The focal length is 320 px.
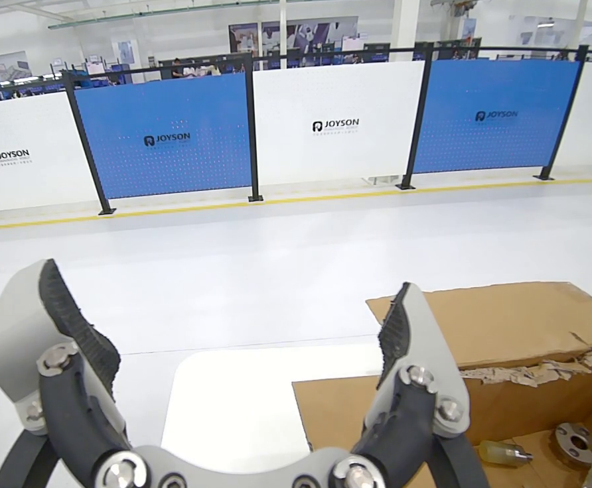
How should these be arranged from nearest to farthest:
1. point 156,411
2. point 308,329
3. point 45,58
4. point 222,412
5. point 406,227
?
point 222,412 → point 156,411 → point 308,329 → point 406,227 → point 45,58

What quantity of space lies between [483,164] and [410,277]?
2.034 m

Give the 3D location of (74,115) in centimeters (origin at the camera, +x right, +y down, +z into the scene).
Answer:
(-180.4, -108.0, 237.8)

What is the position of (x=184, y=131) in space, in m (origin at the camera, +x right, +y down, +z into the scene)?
(-0.936, -0.963, 2.646)

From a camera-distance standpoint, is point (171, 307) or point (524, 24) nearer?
point (171, 307)

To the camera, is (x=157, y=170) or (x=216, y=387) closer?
(x=216, y=387)

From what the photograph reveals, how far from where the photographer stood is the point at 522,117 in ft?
10.530

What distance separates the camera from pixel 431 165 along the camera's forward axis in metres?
3.263

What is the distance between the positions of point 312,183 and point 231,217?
92.3 centimetres

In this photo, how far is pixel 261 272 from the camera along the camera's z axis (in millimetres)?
1929

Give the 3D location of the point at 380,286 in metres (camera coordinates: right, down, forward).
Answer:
(0.465, 0.241, 1.865)

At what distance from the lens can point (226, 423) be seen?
426mm

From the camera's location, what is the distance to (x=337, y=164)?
120.49 inches

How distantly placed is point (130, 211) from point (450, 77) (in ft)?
9.747

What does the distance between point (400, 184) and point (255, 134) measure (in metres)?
1.517

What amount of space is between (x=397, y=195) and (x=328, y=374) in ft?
9.361

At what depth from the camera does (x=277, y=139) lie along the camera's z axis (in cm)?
284.1

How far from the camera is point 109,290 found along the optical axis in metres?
1.693

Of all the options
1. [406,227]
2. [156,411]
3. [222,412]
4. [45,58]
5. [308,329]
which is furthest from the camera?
[45,58]

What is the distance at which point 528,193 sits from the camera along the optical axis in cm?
326.9

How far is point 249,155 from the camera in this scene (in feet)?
9.358

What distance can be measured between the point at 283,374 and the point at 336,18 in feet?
35.592

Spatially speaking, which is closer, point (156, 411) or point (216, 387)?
point (216, 387)
